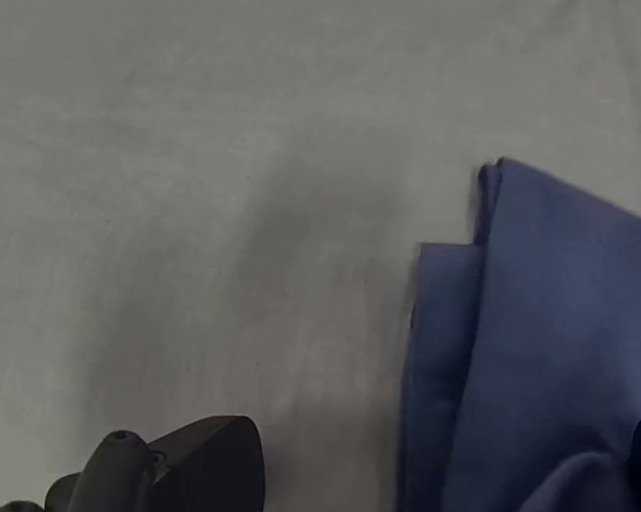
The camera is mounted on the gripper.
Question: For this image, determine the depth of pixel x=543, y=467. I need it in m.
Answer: Close to 0.099 m.

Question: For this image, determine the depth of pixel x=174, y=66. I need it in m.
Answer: Close to 0.162 m.

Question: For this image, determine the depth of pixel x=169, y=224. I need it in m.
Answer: Close to 0.134 m.

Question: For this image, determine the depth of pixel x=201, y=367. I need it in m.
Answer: Close to 0.117 m.

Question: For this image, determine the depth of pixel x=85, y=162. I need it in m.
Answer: Close to 0.143 m.

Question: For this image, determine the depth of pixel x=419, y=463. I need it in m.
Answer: Close to 0.105 m.

